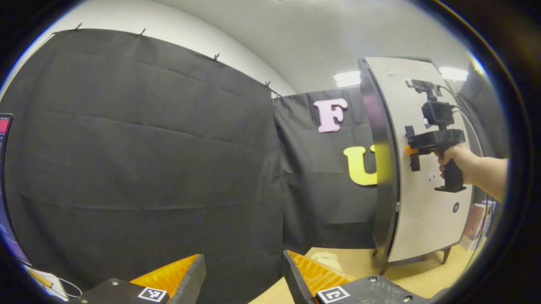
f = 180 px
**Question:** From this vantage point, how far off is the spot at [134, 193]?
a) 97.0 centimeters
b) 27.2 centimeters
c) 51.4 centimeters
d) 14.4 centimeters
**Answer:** c

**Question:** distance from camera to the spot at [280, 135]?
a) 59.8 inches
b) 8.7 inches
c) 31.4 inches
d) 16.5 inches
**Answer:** a

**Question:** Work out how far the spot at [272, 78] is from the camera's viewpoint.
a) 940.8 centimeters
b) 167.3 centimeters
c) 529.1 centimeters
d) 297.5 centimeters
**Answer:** d

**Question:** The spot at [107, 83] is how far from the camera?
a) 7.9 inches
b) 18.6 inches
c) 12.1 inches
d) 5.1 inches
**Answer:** b

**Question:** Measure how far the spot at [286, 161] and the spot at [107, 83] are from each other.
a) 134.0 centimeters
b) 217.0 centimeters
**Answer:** a

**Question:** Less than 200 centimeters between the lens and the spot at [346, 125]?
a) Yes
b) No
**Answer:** a

